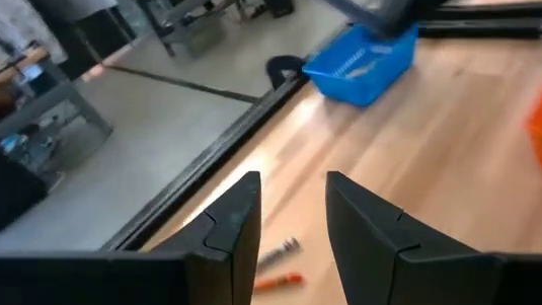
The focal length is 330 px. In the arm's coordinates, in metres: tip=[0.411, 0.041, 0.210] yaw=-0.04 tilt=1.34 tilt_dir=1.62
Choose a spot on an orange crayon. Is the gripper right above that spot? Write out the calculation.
Orange crayon: pixel (280, 281)
Going straight down, the gripper lands: below the picture
Gap right in the picture: about -0.078 m
Gap up in the picture: about 0.104 m
Picture right, in the arm's axes = (cos(yaw), sin(yaw)) = (cos(-0.04), sin(-0.04)) = (0.999, -0.040)
Picture up, in the arm's axes = (-sin(yaw), cos(yaw)) = (0.040, 0.999)
Move = gap right * picture right + gap up * picture up = -0.078 * (0.999, -0.040) + 0.104 * (0.040, 0.999) = (-0.074, 0.107) m
Goal = tip + move = (0.411, 0.041) + (-0.074, 0.107) = (0.337, 0.148) m
Distance to move = sqrt((-0.074)^2 + 0.107^2) = 0.130 m
Lined up (within 0.02 m)? 0.130 >= 0.02, so no
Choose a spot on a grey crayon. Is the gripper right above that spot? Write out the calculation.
Grey crayon: pixel (283, 248)
Going straight down, the gripper lands: below the picture
Gap right in the picture: about -0.073 m
Gap up in the picture: about 0.139 m
Picture right, in the arm's axes = (cos(yaw), sin(yaw)) = (cos(-0.04), sin(-0.04)) = (0.999, -0.040)
Picture up, in the arm's axes = (-sin(yaw), cos(yaw)) = (0.040, 0.999)
Move = gap right * picture right + gap up * picture up = -0.073 * (0.999, -0.040) + 0.139 * (0.040, 0.999) = (-0.067, 0.142) m
Goal = tip + move = (0.411, 0.041) + (-0.067, 0.142) = (0.344, 0.183) m
Distance to move = sqrt((-0.067)^2 + 0.142^2) = 0.157 m
Lined up (within 0.02 m)? 0.157 >= 0.02, so no
